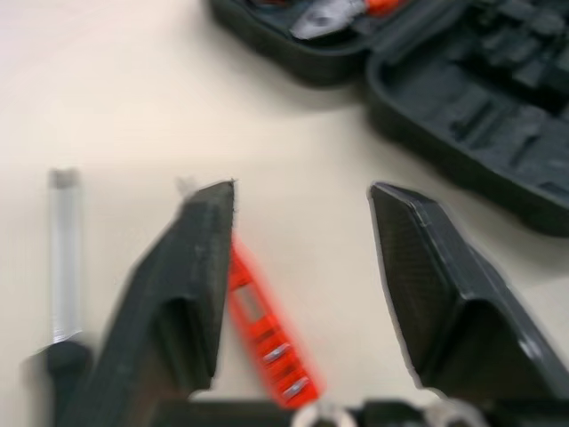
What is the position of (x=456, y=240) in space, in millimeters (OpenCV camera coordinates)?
(32, 5, 65)

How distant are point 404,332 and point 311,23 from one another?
9.45 inches

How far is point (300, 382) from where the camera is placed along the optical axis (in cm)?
14.3

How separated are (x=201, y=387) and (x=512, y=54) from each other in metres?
0.272

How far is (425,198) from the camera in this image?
0.246 feet

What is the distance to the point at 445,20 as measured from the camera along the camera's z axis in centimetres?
25.3

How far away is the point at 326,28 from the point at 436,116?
10.5 cm

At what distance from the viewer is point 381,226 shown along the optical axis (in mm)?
91

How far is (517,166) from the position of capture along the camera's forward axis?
0.186 meters

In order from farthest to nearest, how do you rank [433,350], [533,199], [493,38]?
[493,38] > [533,199] > [433,350]

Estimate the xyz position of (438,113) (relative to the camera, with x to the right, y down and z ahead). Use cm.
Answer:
(9.1, -6.0, 20.8)

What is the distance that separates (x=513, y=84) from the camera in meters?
0.223

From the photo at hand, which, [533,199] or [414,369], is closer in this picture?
[414,369]

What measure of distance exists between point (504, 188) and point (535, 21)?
0.523 feet

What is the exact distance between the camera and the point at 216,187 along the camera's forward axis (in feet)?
0.295

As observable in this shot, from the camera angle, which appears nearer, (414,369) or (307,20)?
(414,369)

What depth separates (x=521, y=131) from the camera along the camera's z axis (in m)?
0.200

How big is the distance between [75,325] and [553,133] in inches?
10.89

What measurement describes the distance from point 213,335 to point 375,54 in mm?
219

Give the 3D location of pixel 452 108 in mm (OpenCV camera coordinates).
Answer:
(101, -64, 210)

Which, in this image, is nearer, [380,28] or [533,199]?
[533,199]

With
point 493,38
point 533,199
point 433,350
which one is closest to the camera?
point 433,350

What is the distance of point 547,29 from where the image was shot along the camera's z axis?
24.5cm
